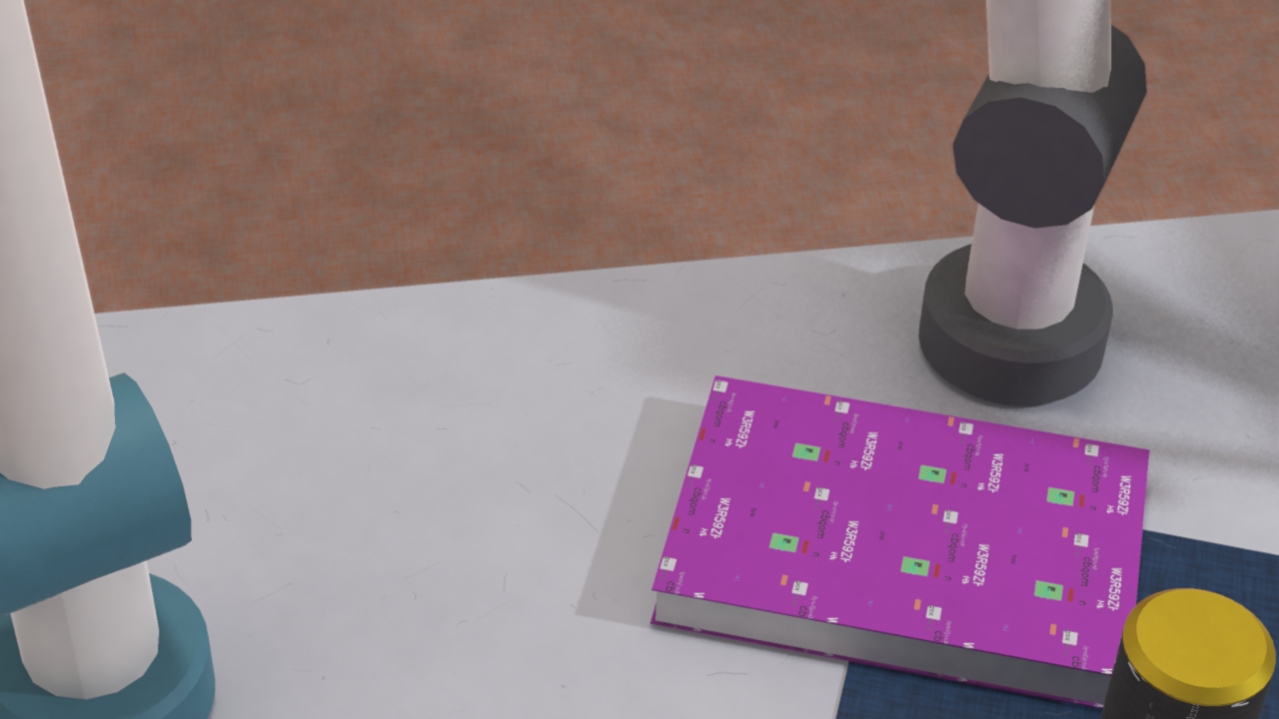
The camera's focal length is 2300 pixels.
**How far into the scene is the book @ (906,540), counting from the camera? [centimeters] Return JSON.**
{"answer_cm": 98.8}

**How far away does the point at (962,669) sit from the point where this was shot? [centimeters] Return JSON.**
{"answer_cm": 95.6}

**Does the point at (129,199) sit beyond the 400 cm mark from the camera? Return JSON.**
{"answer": false}

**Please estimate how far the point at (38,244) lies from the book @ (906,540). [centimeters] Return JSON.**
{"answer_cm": 39.9}

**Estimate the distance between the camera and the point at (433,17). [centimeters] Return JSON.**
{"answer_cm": 249.5}

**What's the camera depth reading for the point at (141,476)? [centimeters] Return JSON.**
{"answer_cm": 83.9}

